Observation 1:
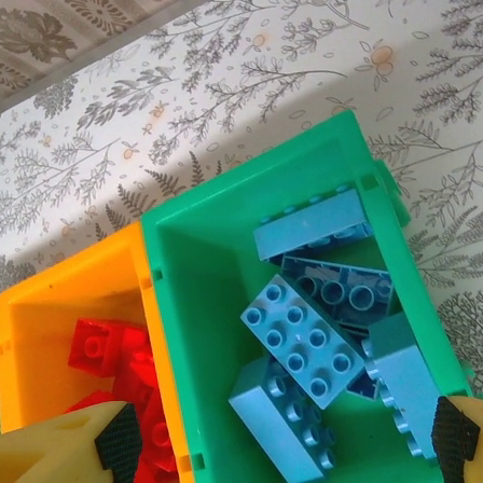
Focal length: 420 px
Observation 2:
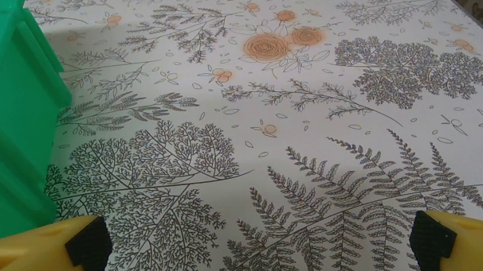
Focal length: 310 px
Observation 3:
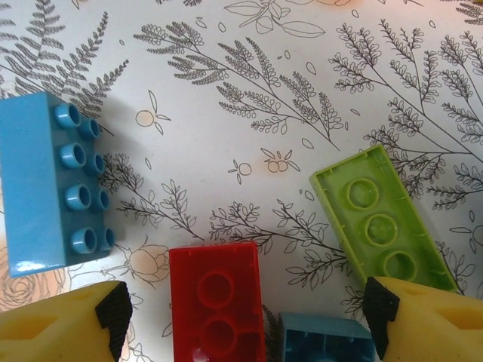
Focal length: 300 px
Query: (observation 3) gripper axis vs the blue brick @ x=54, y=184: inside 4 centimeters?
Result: Nope.
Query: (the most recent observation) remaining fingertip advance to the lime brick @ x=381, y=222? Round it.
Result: Something like 3 centimeters.
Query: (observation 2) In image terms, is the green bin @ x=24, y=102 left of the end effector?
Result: Yep.
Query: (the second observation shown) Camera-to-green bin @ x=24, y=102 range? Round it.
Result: Close to 17 centimeters.
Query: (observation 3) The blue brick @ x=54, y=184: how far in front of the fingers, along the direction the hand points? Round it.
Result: Around 2 centimeters forward.
